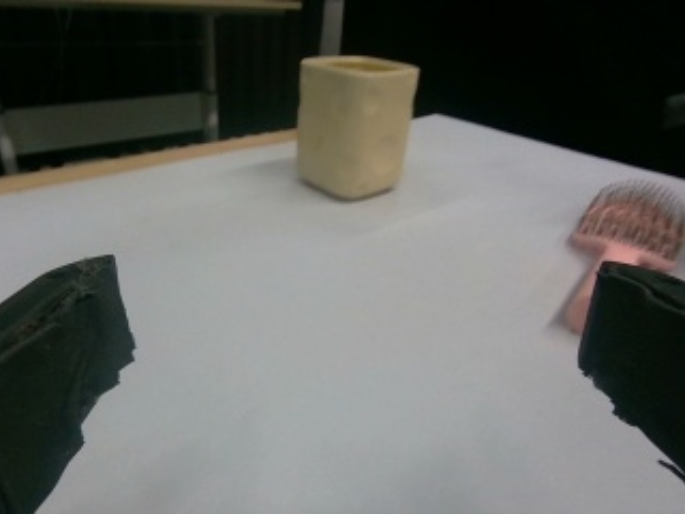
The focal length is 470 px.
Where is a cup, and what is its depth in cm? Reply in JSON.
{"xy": [356, 91], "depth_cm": 36.4}
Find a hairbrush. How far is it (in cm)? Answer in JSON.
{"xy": [630, 230], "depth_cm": 34.5}
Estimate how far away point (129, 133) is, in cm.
176.1
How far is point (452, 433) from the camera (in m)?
0.202
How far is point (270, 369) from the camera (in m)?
0.228
